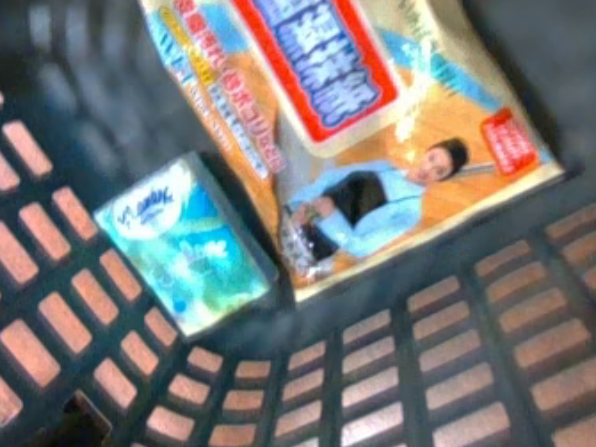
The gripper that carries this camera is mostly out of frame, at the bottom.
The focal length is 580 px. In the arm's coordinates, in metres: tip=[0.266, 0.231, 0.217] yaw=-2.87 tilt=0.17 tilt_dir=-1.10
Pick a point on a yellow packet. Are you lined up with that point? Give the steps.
Yellow packet: at (331, 66)
Where the gripper would land: (370, 205)
Error right in the picture ≈ -0.018 m
Error up in the picture ≈ 0.058 m
Picture right, in the arm's axes = (cos(yaw), sin(yaw)) = (cos(-2.87), sin(-2.87)) = (-0.963, -0.268)
Picture up, in the arm's axes = (-sin(yaw), cos(yaw)) = (0.268, -0.963)
Move = error right × picture right + error up × picture up = -0.018 × (-0.963, -0.268) + 0.058 × (0.268, -0.963) = (0.033, -0.051) m
Goal = tip + move = (0.266, 0.231) + (0.033, -0.051) = (0.299, 0.180) m
Length of the move = √(0.033² + (-0.051)²) = 0.061 m
Lined up (within 0.02 m)? 0.061 ≥ 0.02, so no
